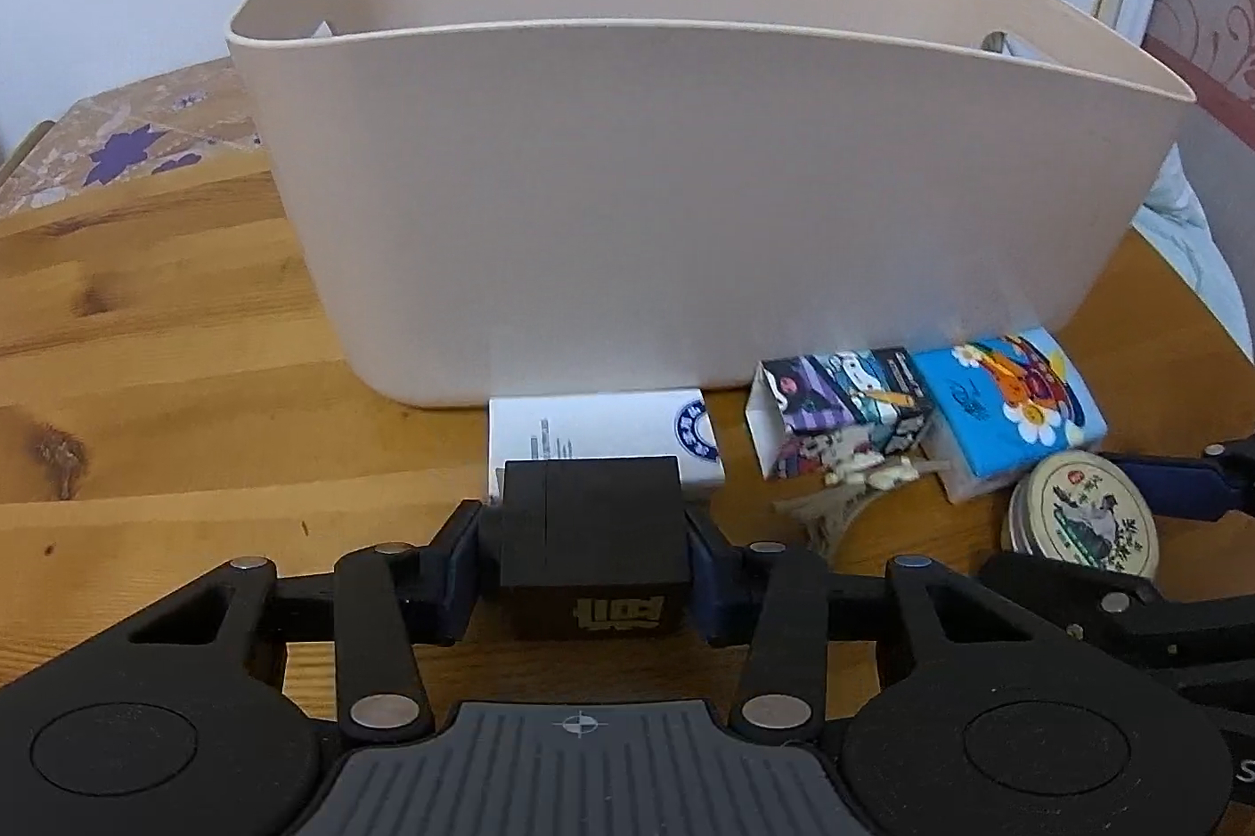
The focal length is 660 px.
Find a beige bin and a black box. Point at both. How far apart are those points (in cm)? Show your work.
Beige bin: pixel (709, 178), depth: about 12.9 cm
Black box: pixel (593, 534), depth: about 12.7 cm
Offset in the image plane: about 7.5 cm
Depth offset = 12.9 - 12.7 = 0.2 cm
Total distance = sqrt(offset in the image plane^2 + depth offset^2) = sqrt(7.5^2 + 0.2^2) = 7.5 cm
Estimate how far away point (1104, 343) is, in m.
0.221
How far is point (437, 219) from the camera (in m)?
0.133
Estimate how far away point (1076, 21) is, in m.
0.189
